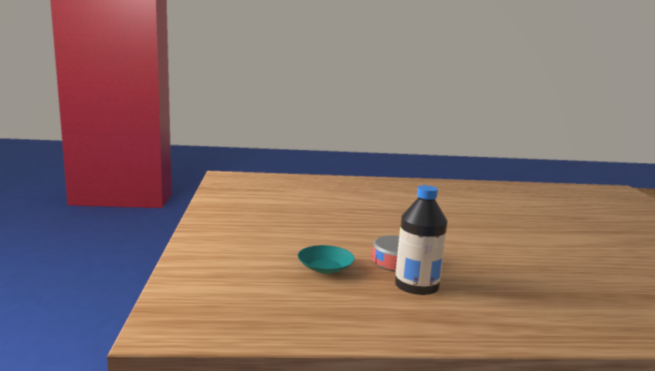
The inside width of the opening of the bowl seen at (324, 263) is 0.092 metres.
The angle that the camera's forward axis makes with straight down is 74°.
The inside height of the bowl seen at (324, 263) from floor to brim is 0.018 metres.
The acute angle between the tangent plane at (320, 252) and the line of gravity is 50°.
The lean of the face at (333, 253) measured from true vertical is 50°.
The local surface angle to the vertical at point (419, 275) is 0°.
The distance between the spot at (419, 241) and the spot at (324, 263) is 0.180 metres.
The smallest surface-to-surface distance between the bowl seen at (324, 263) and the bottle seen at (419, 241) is 0.069 metres.
